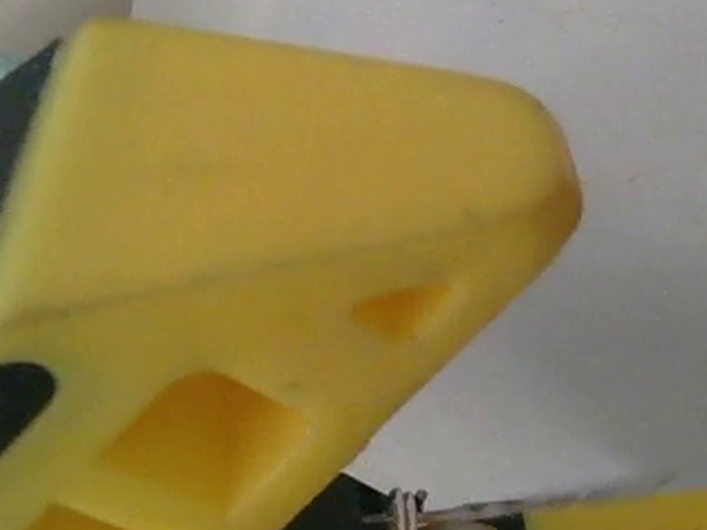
Prompt: what is distance of point (535, 285) to the camera
A) 23.4 cm
B) 10.8 cm
Response: A)

Prompt: what is distance of point (471, 80) to the camera
A) 3.2 cm
B) 6.4 cm
C) 9.0 cm
D) 4.5 cm
Response: B)

Prompt: what is distance of point (264, 495) to the camera
A) 3.1 cm
B) 11.5 cm
C) 6.0 cm
Response: C)

Prompt: what is distance of point (288, 67) to the camera
A) 17.8 cm
B) 6.4 cm
C) 10.7 cm
D) 29.8 cm
Response: B)

Prompt: what is distance of point (672, 303) to the camera
A) 5.3 cm
B) 19.8 cm
C) 38.3 cm
D) 10.2 cm
Response: B)

